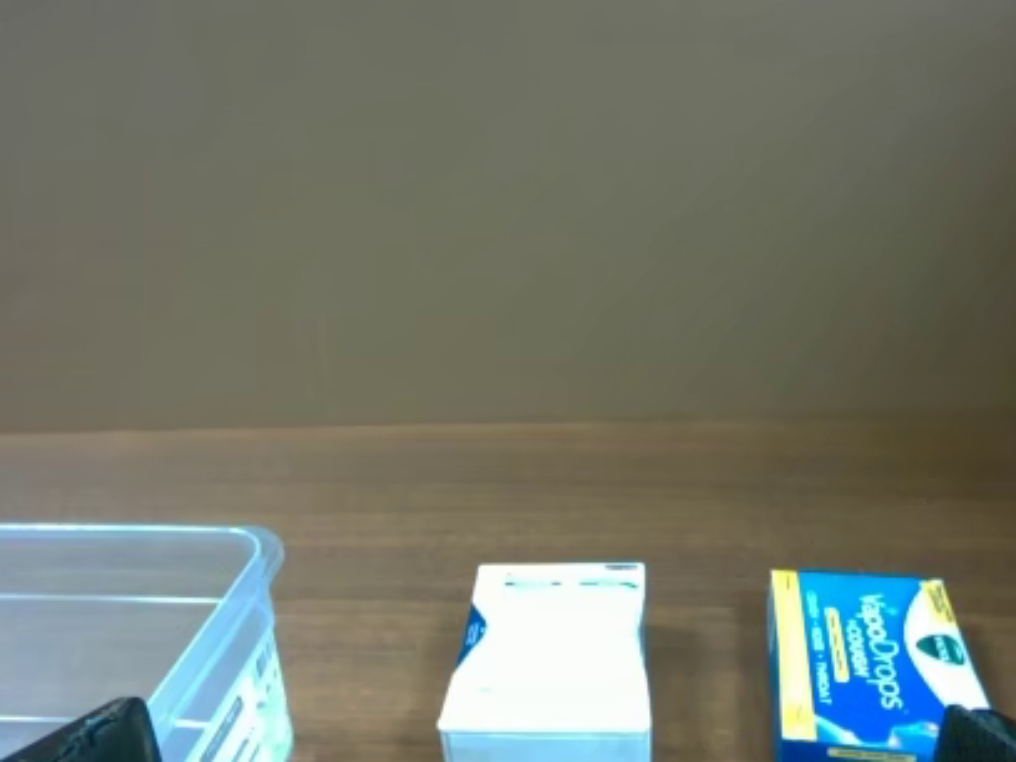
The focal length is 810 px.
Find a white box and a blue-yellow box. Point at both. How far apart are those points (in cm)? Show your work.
White box: pixel (544, 723), depth ≈ 29.8 cm
Blue-yellow box: pixel (870, 663), depth ≈ 33.2 cm
Gap across the image ≈ 13.4 cm
Depth gap = 33.2 - 29.8 = 3.4 cm
Distance = √(gap across the image² + depth gap²) = √(13.4² + 3.4²) = 13.8 cm
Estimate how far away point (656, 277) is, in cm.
58.5
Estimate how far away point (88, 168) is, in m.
0.556
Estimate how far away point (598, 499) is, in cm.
52.4
